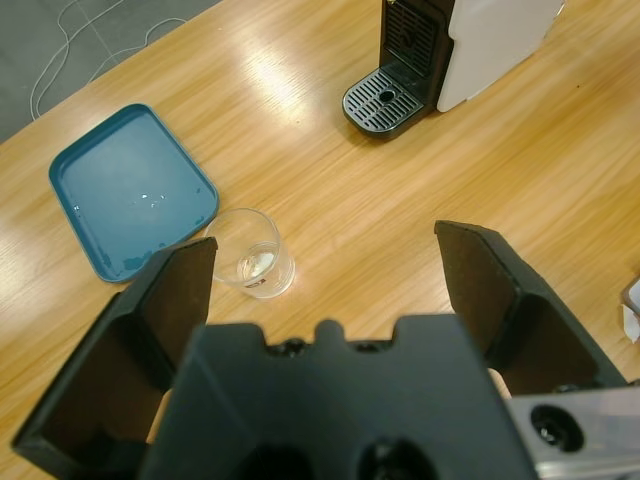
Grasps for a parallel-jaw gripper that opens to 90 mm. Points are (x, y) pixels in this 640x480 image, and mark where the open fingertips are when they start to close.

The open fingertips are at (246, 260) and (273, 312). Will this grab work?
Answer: Yes

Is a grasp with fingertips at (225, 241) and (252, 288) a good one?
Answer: No

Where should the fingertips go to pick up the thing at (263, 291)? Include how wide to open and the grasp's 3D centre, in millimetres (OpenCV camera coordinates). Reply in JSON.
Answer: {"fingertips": [[243, 295], [287, 231]], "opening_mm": 75, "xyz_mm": [-58, 3, 286]}

